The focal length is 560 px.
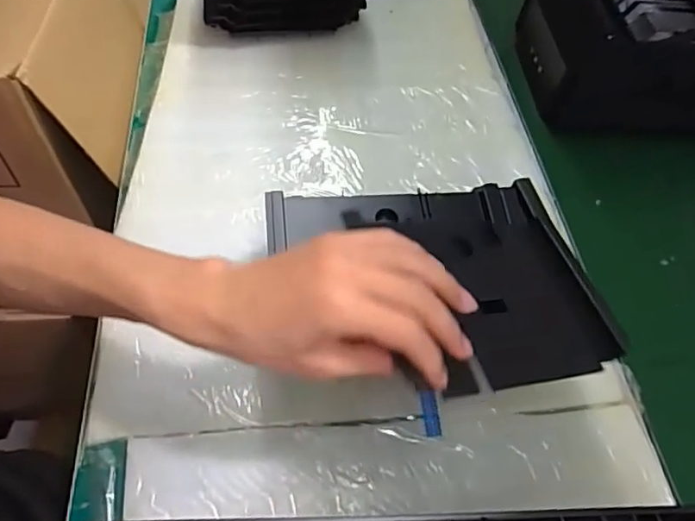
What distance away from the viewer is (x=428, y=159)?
59.0cm

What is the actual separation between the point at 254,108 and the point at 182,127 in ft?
0.267

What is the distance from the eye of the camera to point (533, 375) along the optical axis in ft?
1.171

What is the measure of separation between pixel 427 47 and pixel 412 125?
0.139 meters

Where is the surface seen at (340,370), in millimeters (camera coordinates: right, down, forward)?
(-4, 58, 309)

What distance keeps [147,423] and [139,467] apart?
0.030 metres

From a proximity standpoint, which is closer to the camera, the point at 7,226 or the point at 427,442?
the point at 7,226

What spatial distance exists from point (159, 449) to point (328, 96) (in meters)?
0.397

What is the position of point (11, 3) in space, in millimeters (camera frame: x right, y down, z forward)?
(-367, -281, 585)

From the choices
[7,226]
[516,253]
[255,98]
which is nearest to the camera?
[7,226]

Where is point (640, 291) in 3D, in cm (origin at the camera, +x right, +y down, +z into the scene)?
(28.5, 2.8, 55.4)

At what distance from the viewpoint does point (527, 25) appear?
672 millimetres

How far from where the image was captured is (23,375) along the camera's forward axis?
0.926 m

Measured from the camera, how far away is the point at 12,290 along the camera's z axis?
0.349 meters

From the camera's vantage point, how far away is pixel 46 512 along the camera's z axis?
433mm

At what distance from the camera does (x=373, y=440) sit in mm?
438

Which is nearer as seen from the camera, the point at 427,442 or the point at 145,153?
the point at 427,442

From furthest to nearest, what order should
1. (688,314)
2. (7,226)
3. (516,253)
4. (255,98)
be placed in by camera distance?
1. (255,98)
2. (688,314)
3. (516,253)
4. (7,226)

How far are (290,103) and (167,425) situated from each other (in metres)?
0.359

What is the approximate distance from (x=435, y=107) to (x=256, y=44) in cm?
23.1

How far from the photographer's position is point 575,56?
2.007 feet

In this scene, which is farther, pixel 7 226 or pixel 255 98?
pixel 255 98

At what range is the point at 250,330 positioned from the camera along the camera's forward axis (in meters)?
0.294
